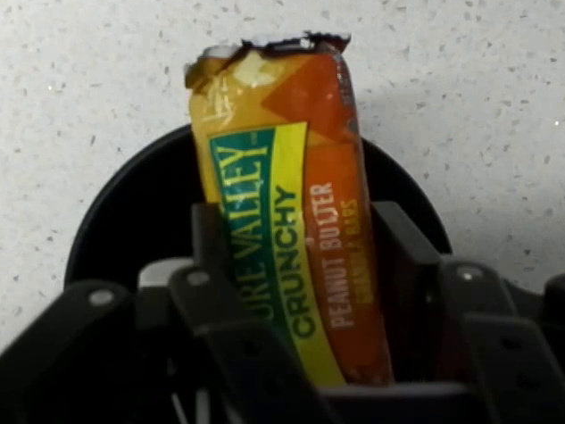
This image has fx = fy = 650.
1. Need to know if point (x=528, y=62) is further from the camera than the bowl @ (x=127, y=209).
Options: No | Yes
Yes
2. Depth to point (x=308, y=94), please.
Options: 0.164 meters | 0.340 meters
0.164 meters
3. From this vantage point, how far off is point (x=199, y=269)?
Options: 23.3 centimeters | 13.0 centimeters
13.0 centimeters
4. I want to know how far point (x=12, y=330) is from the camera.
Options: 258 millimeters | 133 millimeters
258 millimeters
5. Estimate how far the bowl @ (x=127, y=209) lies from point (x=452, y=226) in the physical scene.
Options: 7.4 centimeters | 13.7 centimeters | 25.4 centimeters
13.7 centimeters
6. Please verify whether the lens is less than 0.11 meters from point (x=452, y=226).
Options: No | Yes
No
